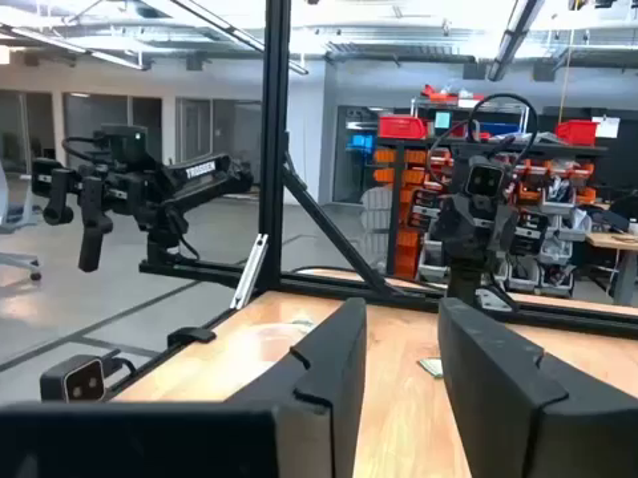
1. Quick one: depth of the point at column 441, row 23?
Around 437.3 centimeters.
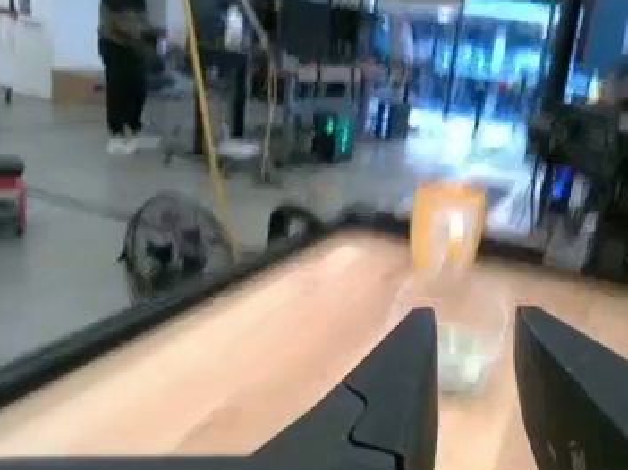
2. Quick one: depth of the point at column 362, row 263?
Around 69.7 centimeters.
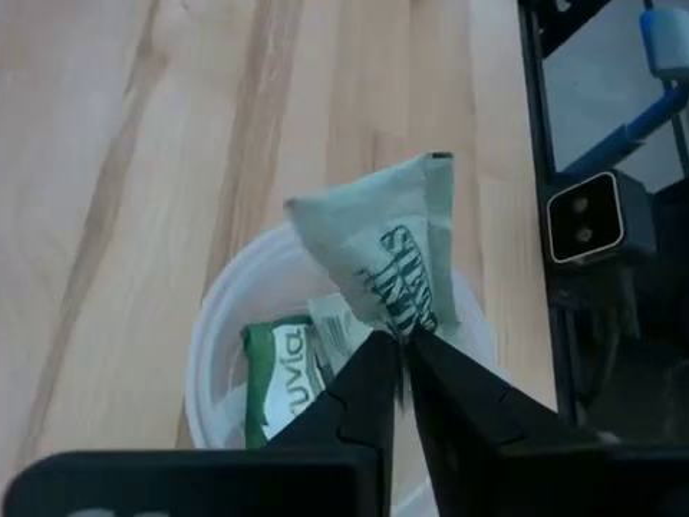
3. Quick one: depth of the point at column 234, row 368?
Around 18.0 centimeters.
